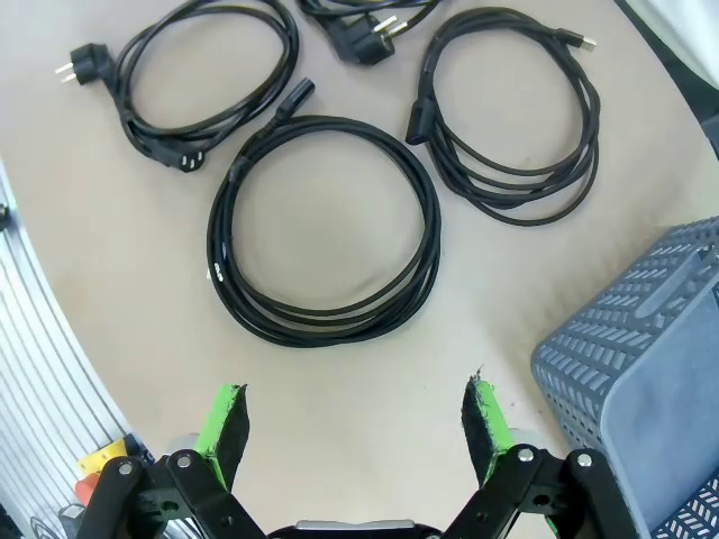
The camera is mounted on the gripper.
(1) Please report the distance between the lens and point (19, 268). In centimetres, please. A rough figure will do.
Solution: 44cm.
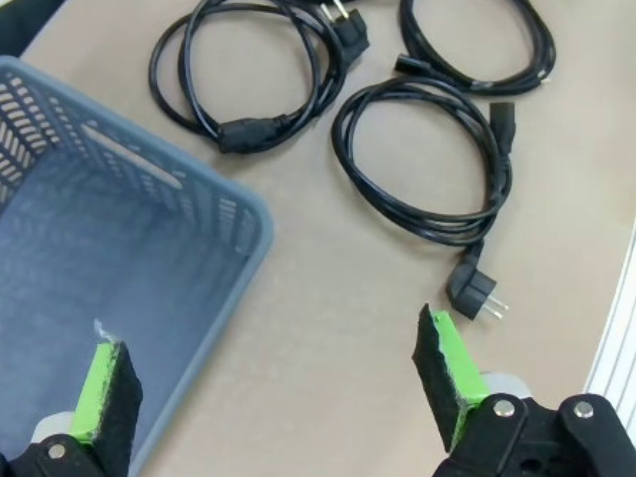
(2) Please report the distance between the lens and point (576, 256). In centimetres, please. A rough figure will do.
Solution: 44cm.
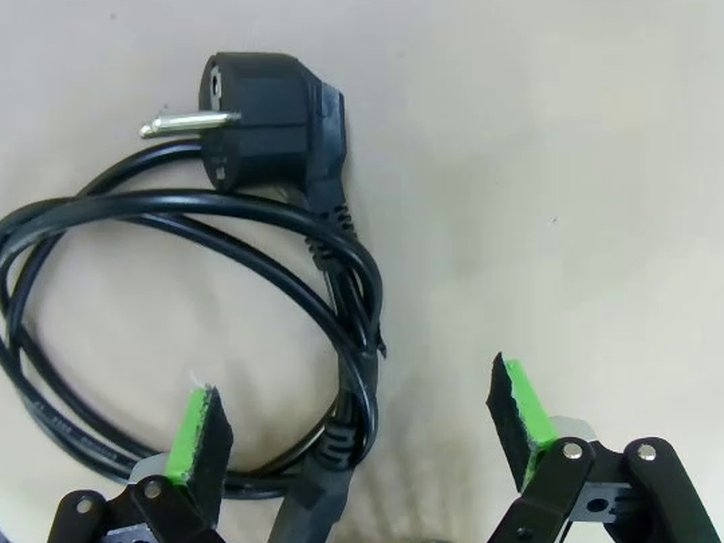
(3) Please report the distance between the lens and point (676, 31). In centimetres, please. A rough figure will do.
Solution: 14cm.
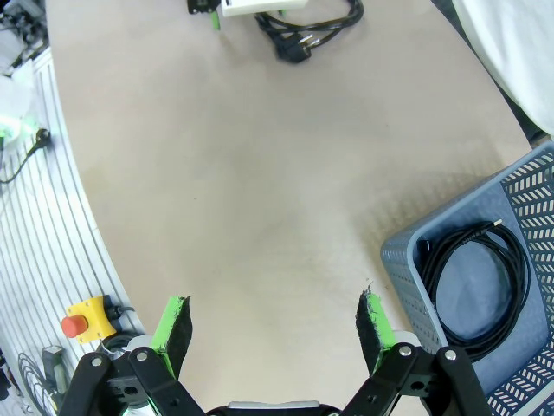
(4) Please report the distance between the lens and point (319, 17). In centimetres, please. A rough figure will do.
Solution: 38cm.
